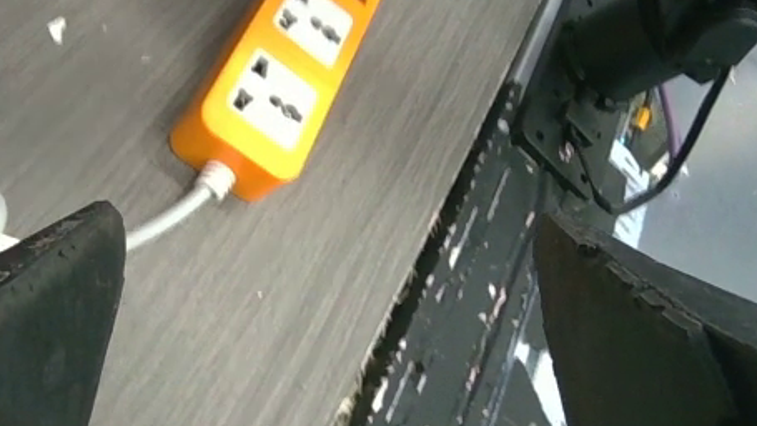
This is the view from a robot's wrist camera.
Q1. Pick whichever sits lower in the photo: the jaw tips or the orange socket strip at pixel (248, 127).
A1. The jaw tips.

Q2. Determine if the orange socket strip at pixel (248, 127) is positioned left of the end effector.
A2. Yes.

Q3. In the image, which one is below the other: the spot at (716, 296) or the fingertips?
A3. The spot at (716, 296).

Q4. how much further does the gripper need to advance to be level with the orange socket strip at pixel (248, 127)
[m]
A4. 0.106

